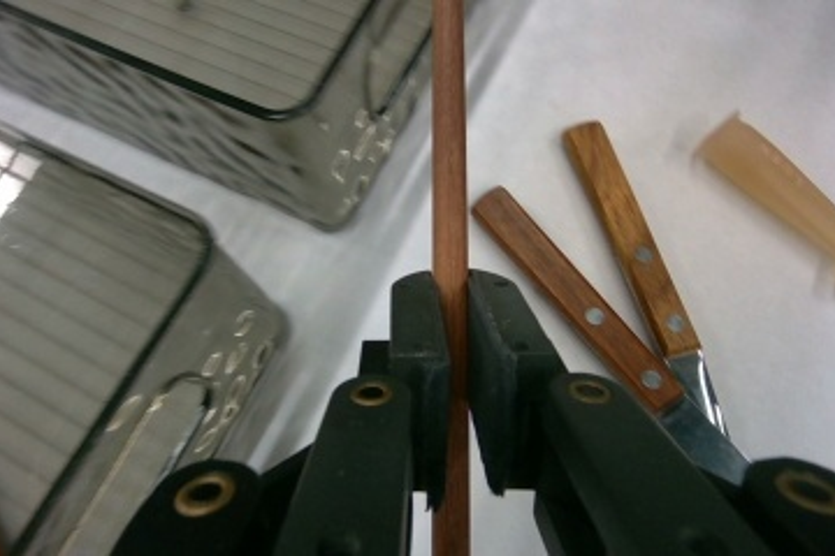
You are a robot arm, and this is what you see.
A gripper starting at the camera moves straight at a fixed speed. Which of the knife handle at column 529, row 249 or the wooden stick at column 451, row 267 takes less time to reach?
the wooden stick

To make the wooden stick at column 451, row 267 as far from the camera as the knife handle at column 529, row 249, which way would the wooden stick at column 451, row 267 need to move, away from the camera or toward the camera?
away from the camera

